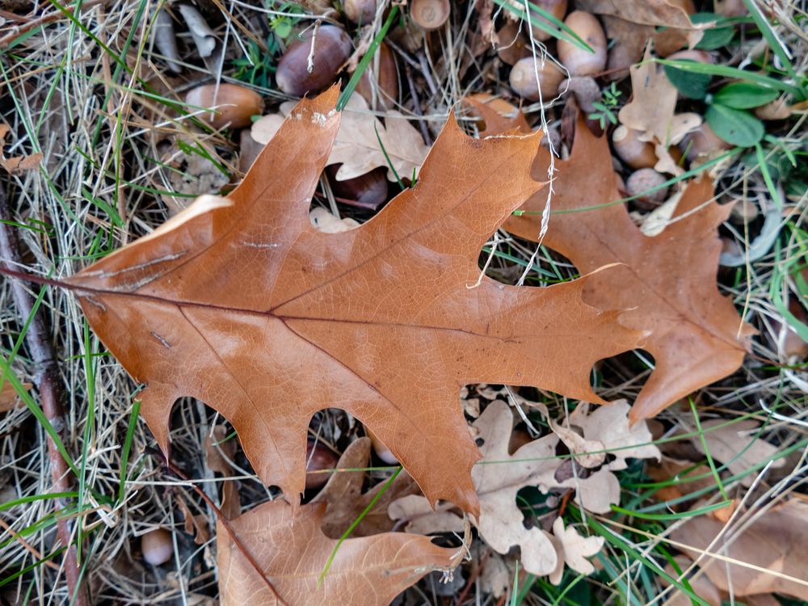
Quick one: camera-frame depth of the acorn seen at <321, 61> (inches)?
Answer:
About 8.3 inches.
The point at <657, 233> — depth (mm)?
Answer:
Looks like 222 millimetres.
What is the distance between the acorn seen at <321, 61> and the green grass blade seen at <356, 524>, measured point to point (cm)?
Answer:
I'd say 12.6 centimetres.
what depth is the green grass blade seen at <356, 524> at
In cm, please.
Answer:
Roughly 21.1 centimetres.
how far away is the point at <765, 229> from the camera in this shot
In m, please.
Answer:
Around 0.230 metres.
